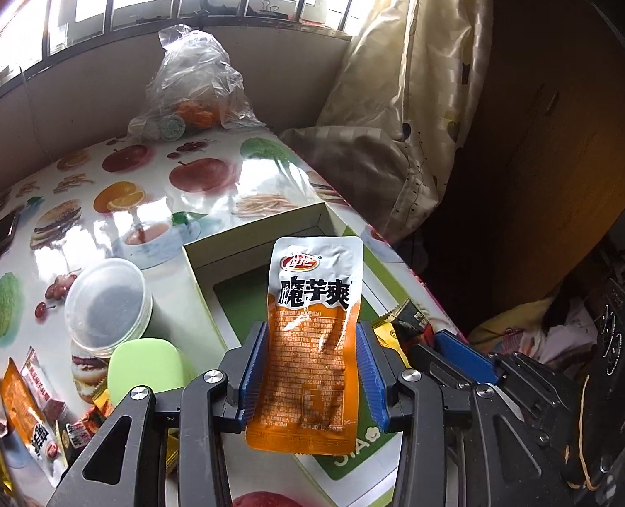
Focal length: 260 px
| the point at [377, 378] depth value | 7.6cm. |
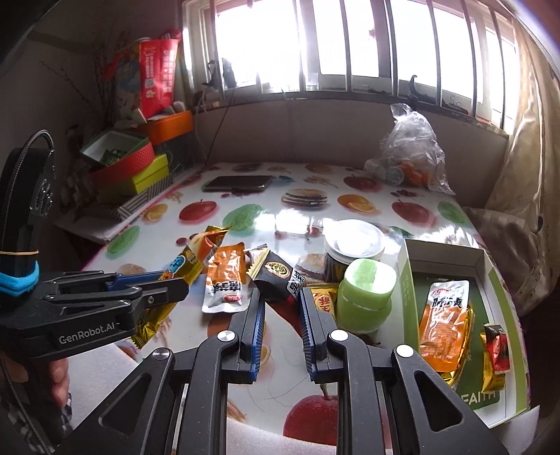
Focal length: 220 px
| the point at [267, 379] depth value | 16.8cm. |
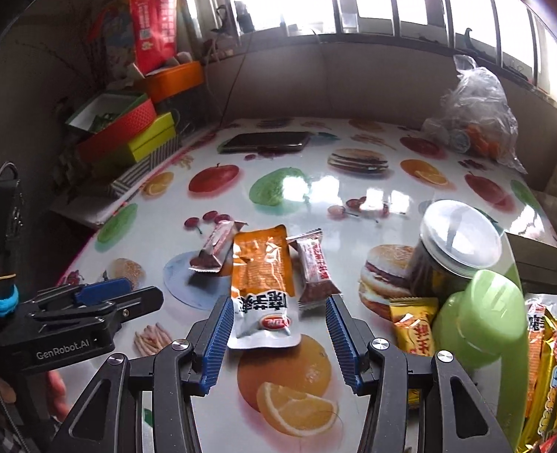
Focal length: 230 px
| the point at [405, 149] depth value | 34.1cm. |
